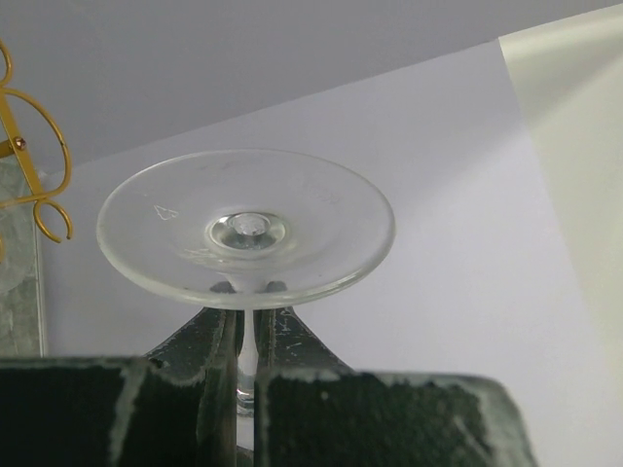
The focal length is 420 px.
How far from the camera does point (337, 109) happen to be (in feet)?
2.485

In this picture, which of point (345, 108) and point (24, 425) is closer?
point (24, 425)

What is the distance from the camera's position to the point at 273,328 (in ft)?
0.316

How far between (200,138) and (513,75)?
0.571 meters

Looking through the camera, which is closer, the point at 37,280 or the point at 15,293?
the point at 15,293

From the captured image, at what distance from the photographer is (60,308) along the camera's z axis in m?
0.728

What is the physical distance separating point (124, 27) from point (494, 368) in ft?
2.370

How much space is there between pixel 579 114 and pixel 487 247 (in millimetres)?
289

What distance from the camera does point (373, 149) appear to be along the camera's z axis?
0.739 meters

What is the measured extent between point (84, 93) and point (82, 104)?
0.090 feet

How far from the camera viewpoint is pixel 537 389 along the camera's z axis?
0.665 meters

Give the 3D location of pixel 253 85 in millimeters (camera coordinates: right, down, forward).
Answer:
(-99, -251, 704)

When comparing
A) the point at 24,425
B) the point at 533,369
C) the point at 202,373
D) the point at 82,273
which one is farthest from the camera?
the point at 82,273

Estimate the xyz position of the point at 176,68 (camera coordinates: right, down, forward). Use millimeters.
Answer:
(-204, -250, 620)

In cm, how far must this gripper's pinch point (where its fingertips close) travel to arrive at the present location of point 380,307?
56.5

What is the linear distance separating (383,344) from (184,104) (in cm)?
51.9

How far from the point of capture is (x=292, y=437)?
1.23 inches

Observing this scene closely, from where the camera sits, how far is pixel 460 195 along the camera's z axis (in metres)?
0.716

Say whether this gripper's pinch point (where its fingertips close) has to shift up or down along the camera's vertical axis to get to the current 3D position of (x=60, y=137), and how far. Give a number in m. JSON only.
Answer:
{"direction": "up", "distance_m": 0.096}

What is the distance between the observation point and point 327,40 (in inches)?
25.55

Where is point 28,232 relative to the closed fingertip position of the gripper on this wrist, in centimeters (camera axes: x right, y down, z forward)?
(-15.3, -1.9, 9.3)

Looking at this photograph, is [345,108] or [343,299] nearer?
[343,299]

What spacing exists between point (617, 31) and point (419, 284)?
562mm

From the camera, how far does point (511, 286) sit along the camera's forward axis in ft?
2.264

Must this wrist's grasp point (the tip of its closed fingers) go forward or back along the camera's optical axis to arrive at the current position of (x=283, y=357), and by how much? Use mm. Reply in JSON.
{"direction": "back", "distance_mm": 70}

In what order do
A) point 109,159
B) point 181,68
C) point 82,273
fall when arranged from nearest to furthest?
point 181,68, point 82,273, point 109,159

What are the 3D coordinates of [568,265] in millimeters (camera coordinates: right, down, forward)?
(403, 50, 695)
